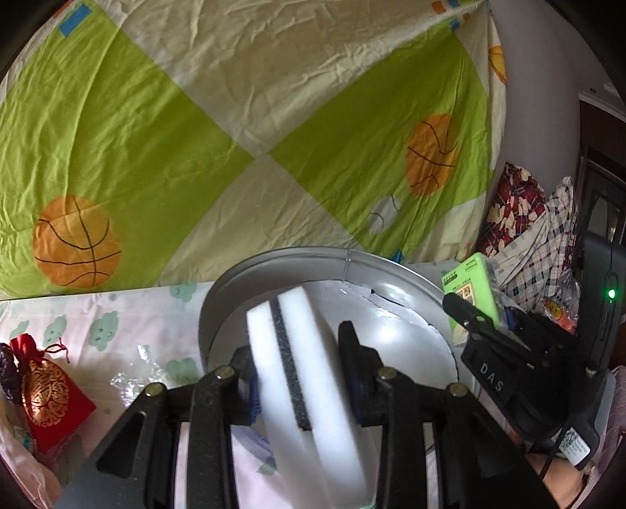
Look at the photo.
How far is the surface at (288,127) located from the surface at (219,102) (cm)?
8.4

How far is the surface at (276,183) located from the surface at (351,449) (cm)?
28.6

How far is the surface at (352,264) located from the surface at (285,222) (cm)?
11.1

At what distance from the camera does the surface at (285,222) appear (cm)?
33.2

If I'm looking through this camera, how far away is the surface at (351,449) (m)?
0.061

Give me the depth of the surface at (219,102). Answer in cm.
19.0

